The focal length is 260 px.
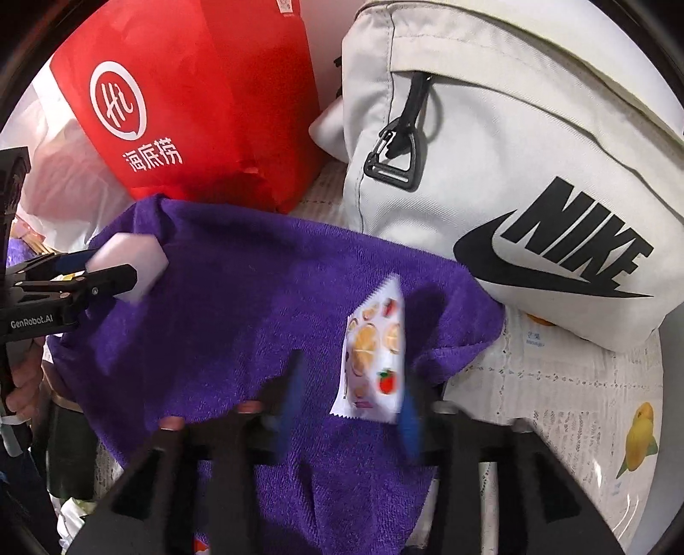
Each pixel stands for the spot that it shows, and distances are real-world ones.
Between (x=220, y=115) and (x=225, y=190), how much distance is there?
2.68 inches

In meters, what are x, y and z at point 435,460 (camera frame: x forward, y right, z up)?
(0.066, 0.027, -0.053)

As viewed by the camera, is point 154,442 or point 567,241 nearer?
point 154,442

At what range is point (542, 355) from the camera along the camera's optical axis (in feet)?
0.463

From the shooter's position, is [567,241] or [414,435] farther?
[567,241]

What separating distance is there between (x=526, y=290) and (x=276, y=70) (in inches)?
8.52

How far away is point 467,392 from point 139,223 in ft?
1.060

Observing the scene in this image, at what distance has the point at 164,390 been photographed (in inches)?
5.90

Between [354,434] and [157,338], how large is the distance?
16.6cm

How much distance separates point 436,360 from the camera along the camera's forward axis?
0.118 m

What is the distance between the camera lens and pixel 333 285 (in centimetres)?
17.1

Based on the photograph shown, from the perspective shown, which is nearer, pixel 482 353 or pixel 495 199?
pixel 495 199

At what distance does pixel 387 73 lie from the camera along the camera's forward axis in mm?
107

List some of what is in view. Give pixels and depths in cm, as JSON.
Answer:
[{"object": "fruit-printed sachet", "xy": [376, 354], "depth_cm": 11.0}, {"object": "pale sling bag", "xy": [513, 150], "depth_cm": 8.8}]

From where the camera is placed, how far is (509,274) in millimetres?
125

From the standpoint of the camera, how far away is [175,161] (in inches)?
6.19

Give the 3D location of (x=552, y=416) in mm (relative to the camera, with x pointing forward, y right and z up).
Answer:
(120, 136, -84)

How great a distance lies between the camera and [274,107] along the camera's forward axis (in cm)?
14.7
